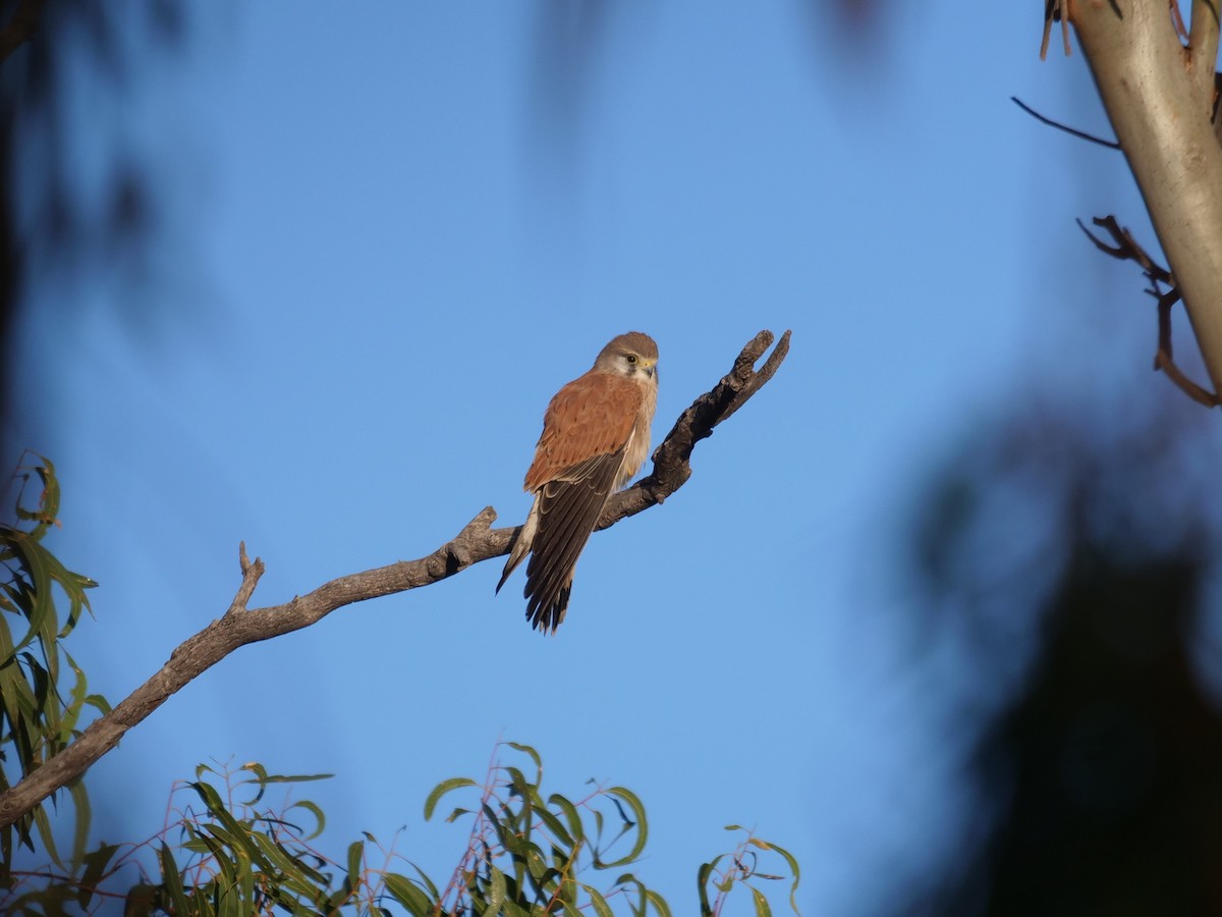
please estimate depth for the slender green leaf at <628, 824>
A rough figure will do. about 225 cm
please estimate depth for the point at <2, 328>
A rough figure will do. about 125 cm
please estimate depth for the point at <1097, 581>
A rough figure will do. about 149 cm
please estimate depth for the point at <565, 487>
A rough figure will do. about 284 cm
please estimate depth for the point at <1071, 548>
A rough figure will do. about 149 cm
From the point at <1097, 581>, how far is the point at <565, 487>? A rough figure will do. about 143 cm
